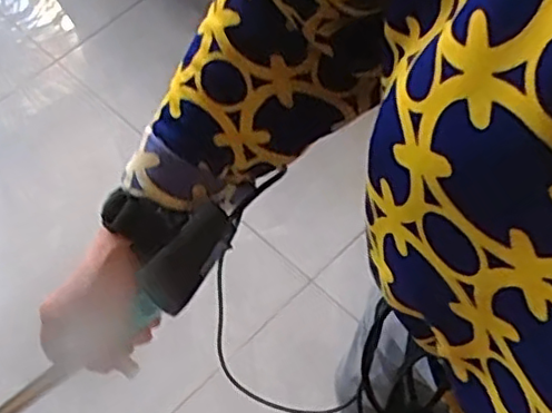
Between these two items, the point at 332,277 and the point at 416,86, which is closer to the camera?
the point at 416,86

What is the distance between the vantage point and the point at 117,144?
156.9cm

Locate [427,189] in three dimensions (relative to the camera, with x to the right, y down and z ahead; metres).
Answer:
(0.058, -0.006, 0.275)

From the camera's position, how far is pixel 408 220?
0.977 feet

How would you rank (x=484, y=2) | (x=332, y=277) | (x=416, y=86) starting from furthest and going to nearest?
(x=332, y=277)
(x=416, y=86)
(x=484, y=2)

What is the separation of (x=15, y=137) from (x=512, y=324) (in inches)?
55.73

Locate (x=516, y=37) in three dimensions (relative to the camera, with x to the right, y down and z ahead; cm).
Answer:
(6.9, -4.9, 21.4)

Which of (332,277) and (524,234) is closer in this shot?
(524,234)

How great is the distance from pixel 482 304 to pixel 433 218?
0.131 feet

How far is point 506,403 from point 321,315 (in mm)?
1037

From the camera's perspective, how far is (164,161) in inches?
16.13

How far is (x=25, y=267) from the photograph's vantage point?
4.625 feet

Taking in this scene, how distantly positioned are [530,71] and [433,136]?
0.05m

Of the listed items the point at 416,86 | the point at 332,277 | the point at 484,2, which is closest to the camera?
the point at 484,2

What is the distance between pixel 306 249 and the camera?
133.0cm

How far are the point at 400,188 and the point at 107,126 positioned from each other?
1.36 metres

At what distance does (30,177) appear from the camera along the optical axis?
1487 mm

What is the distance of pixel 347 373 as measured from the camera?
0.77 metres

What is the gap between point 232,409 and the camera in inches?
47.49

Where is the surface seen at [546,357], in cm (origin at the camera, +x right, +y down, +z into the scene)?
(9.8, 5.6, 25.8)

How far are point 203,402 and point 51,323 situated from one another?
31.76 inches

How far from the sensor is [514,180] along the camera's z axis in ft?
0.76
